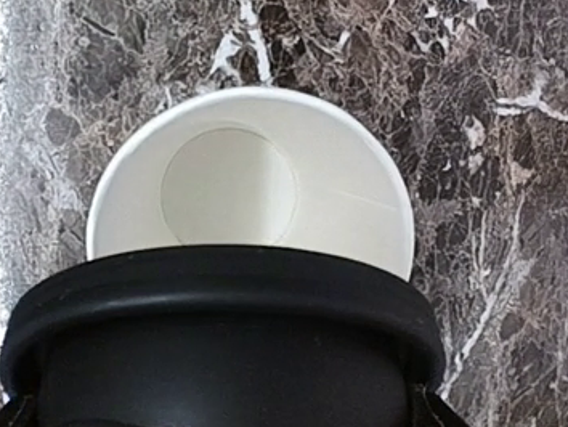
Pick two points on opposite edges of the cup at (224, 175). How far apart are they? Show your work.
Actual size: about 7.9 cm
Endpoints: (107, 167), (405, 188)
Size in pixels = sqrt((405 - 107)^2 + (188 - 167)^2) = 299 px
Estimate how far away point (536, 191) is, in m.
0.26
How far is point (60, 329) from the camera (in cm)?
7.9
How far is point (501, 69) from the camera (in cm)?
25.5
